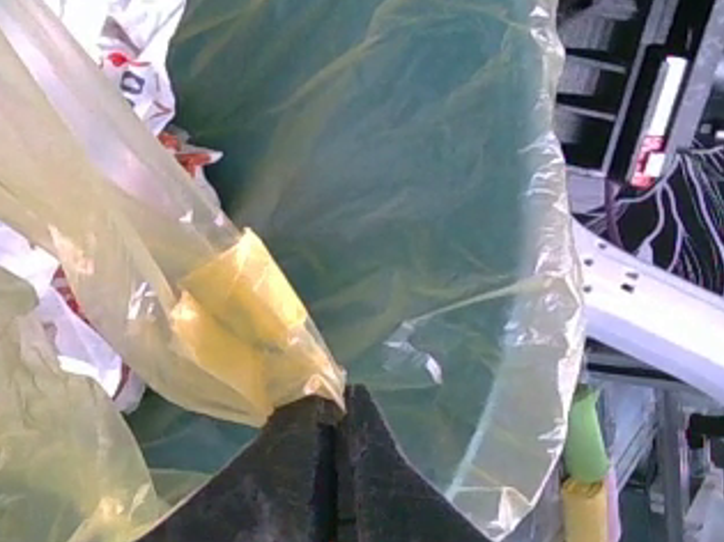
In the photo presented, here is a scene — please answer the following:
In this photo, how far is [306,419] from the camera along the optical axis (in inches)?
4.63

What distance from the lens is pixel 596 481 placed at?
3.420ft

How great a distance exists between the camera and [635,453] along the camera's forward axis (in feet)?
4.131

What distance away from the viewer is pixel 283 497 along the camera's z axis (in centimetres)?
9.1

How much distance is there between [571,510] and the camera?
103.9 cm

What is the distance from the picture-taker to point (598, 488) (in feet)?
3.404

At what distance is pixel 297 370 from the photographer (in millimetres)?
125

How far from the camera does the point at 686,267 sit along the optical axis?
34.43 inches

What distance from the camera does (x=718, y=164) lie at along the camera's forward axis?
0.819m
